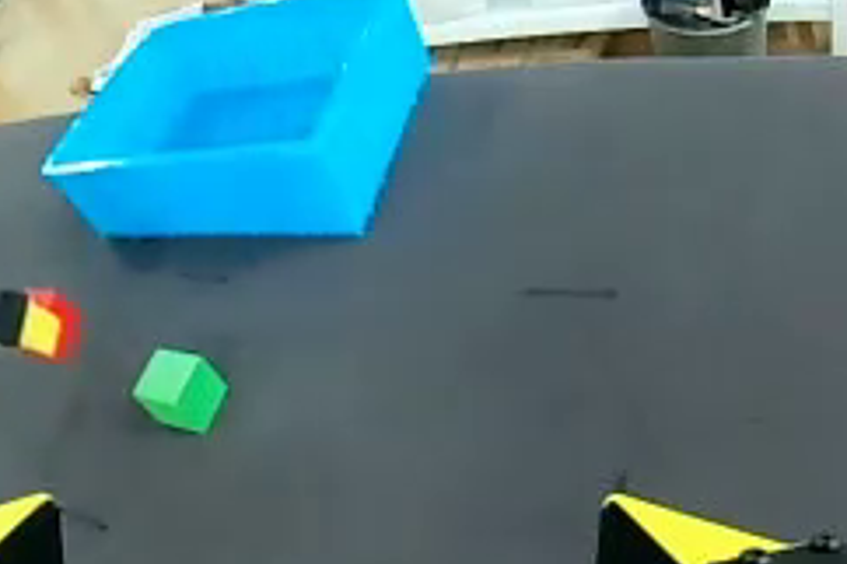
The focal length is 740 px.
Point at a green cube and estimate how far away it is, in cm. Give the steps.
Location: (183, 383)
Opposite edges: (141, 370), (219, 409)
Span in the image = sqrt((219 - 141)^2 + (409 - 370)^2) = 87 px
True span: about 4.5 cm
Depth = focal length * true span / span in the image = 740 * 4.5 / 87 = 38.3 cm
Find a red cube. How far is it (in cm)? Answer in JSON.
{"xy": [47, 324], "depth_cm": 35.3}
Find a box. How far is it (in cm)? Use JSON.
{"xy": [243, 152], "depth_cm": 39.2}
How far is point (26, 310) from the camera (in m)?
0.341
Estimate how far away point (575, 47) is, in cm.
159.1
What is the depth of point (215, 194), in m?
0.428
